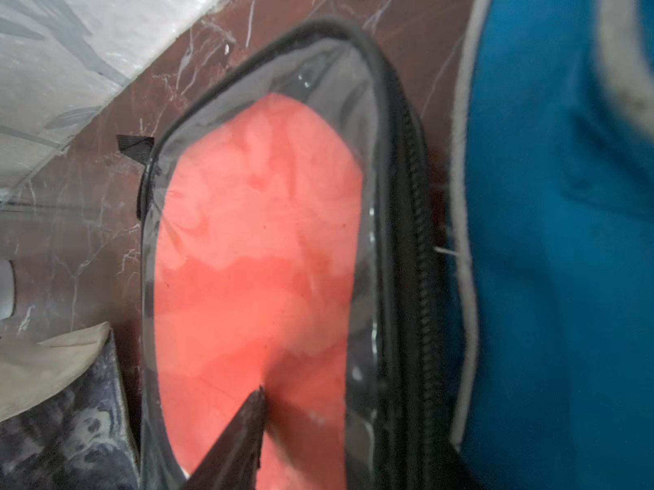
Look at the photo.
Of point (73, 390) and the blue paddle case at (583, 275), which has the smaller depth?
=> blue paddle case at (583, 275)
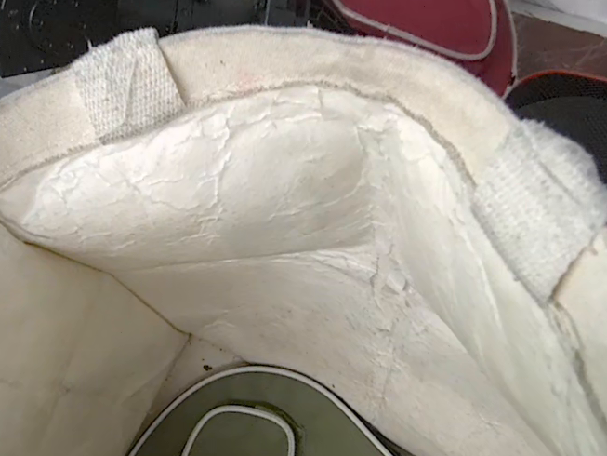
Of point (426, 165) and point (563, 385), which has the smaller depth?
=> point (563, 385)
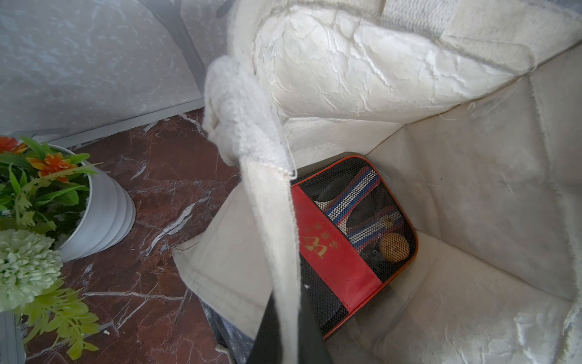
Of point (67, 298) and point (118, 282), which has the smaller depth?
=> point (67, 298)
